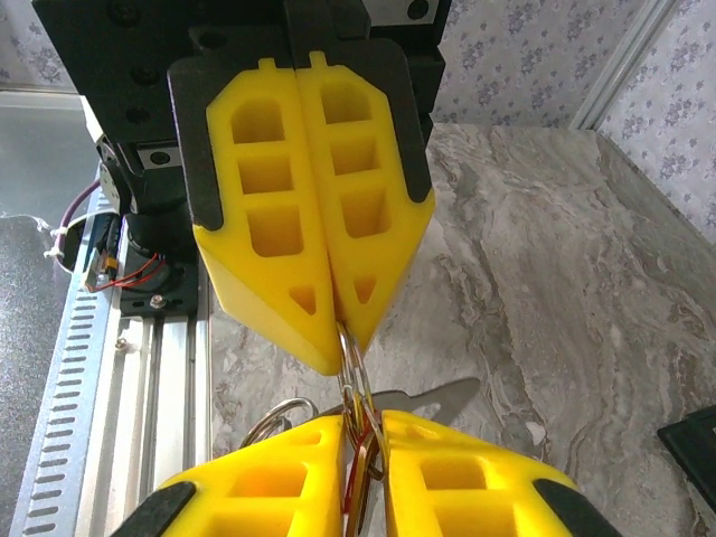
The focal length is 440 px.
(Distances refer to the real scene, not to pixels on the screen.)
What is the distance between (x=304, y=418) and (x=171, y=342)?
0.144 metres

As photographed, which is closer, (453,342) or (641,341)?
(453,342)

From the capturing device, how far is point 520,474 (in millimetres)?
65

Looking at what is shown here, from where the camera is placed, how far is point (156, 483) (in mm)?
328

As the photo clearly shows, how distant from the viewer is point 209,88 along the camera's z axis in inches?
3.52

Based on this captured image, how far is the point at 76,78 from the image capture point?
104 mm

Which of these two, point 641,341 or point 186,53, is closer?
point 186,53

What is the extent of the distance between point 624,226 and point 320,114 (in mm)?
688

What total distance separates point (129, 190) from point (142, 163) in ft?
0.846

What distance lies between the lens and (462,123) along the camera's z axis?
0.759 meters

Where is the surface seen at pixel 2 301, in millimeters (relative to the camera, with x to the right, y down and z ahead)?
(-329, 30, 399)

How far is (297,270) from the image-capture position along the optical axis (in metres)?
0.086

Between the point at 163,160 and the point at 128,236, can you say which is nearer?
the point at 163,160

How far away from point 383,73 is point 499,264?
18.95 inches

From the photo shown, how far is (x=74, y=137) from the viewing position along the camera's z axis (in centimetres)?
56.0

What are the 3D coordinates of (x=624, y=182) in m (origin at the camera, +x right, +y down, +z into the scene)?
(0.447, -0.145, 0.730)

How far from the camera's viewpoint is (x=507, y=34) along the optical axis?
71.1 cm
